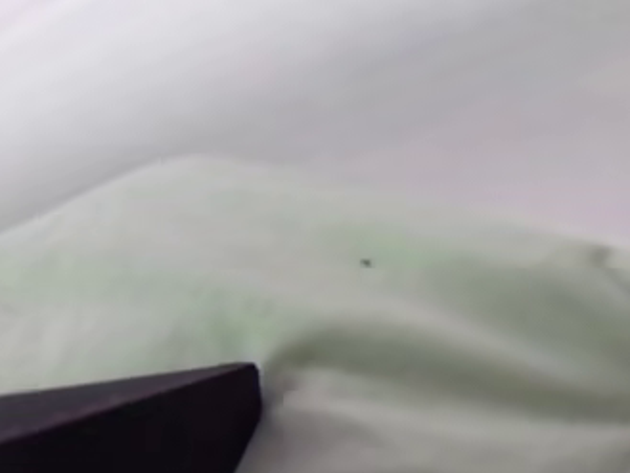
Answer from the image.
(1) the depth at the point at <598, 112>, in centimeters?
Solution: 34.4
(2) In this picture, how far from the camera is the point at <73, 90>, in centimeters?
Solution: 29.9
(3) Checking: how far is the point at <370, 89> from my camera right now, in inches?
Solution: 12.5
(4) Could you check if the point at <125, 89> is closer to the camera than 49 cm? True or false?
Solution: True
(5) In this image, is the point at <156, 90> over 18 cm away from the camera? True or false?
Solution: True
